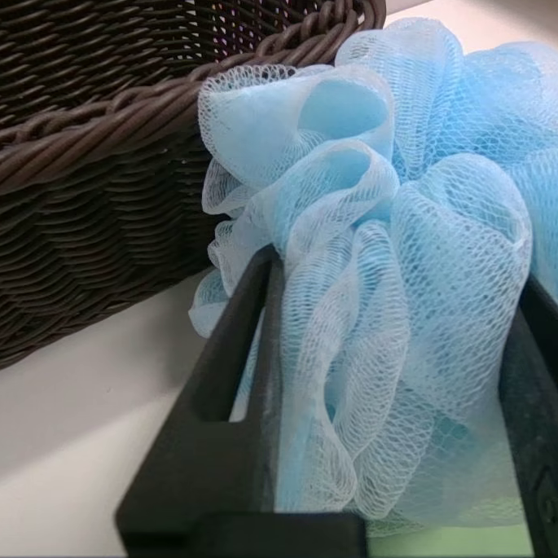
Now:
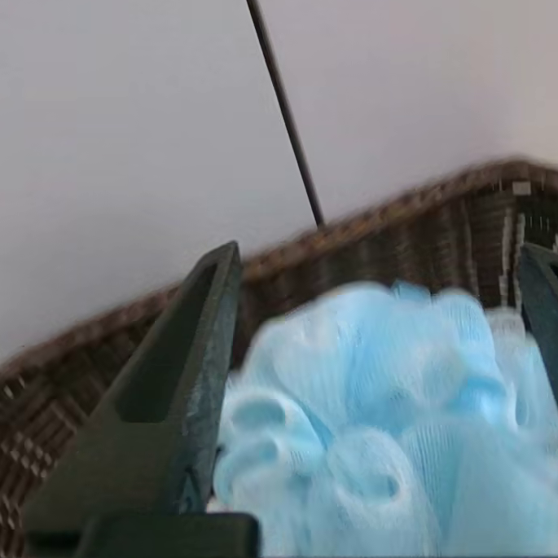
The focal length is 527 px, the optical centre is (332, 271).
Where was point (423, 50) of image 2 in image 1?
out of view
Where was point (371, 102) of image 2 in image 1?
out of view
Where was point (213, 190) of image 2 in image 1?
out of view
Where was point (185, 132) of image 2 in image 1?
out of view
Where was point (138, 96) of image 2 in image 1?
out of view
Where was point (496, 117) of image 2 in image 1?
out of view
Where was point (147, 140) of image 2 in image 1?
out of view
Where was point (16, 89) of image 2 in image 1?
out of view
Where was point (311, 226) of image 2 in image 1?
out of view
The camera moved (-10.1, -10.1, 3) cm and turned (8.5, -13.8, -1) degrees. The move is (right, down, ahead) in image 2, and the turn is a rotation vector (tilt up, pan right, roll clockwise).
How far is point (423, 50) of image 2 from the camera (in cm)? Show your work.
Match in image 1: out of view, so can't triangulate
Estimated depth ≈ 22.0 cm
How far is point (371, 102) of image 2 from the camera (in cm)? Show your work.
Match in image 1: out of view, so can't triangulate
Estimated depth ≈ 22.7 cm
